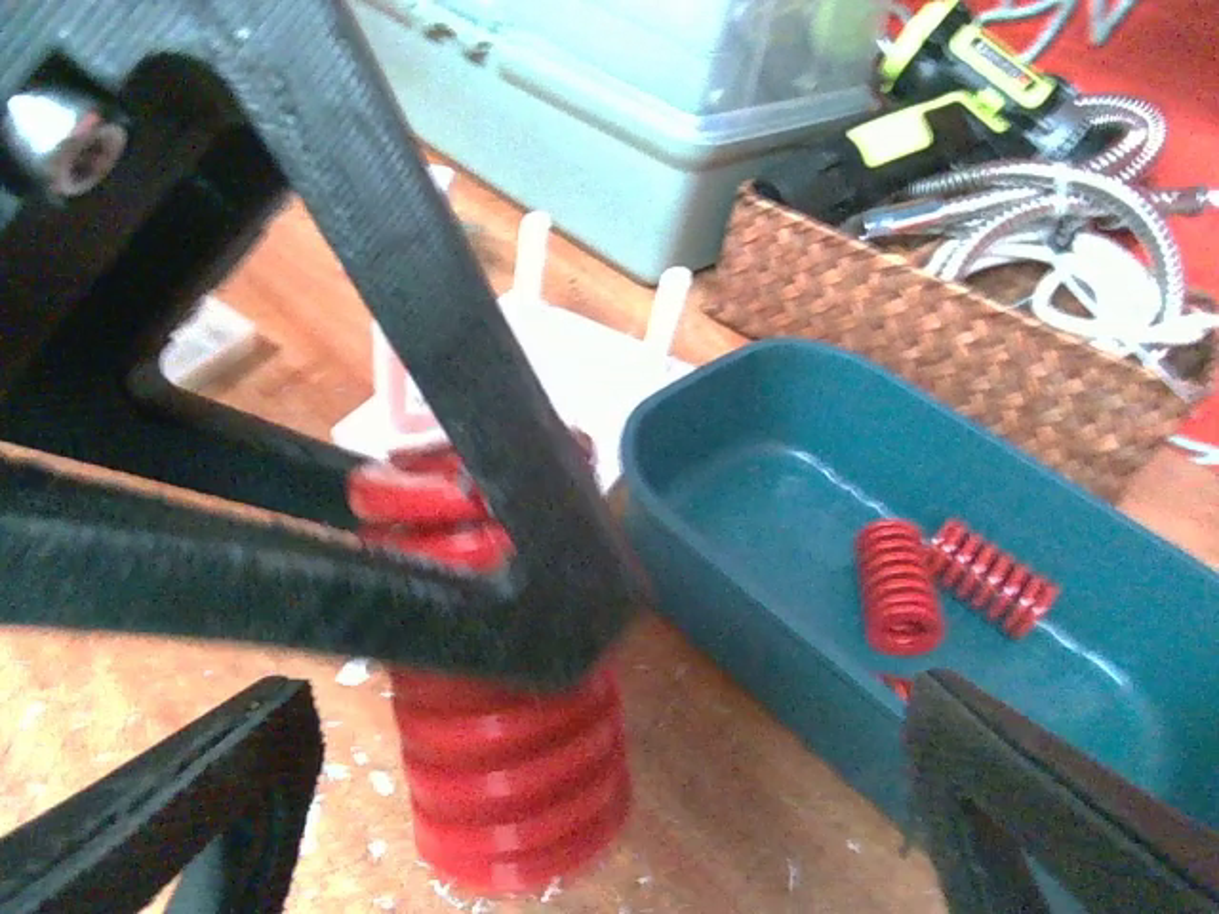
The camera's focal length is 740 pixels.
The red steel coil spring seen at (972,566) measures 1.1 inches across.
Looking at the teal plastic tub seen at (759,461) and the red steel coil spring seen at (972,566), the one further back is the teal plastic tub.
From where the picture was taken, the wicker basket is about 14.4 inches away.
